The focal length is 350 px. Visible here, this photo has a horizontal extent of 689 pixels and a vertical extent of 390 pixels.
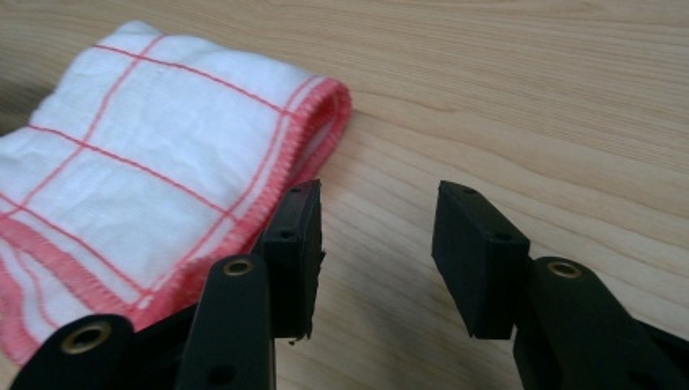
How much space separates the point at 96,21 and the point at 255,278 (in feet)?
0.953

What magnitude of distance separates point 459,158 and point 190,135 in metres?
0.105

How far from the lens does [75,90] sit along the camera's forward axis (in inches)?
6.38

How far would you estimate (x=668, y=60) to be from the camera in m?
0.151

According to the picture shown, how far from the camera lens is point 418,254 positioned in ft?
0.397

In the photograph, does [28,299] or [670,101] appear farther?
[670,101]

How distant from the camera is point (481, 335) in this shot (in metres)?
0.074

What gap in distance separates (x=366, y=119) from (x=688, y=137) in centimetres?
12.1

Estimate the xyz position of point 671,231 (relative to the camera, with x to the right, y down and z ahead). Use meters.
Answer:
(0.104, 0.012, 0.112)

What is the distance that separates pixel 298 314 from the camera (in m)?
0.070

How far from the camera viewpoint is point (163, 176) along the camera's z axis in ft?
0.424

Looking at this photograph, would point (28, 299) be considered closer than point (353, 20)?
Yes

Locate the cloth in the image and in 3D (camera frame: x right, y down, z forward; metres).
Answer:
[138, 171], at (-0.077, -0.009, 0.133)

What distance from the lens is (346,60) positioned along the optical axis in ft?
0.606

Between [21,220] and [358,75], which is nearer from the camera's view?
[21,220]

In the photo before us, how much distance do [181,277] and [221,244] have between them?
0.015 meters

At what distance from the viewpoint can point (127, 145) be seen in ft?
0.464

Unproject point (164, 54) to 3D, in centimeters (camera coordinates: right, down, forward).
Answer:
(-8.0, -6.2, 15.6)
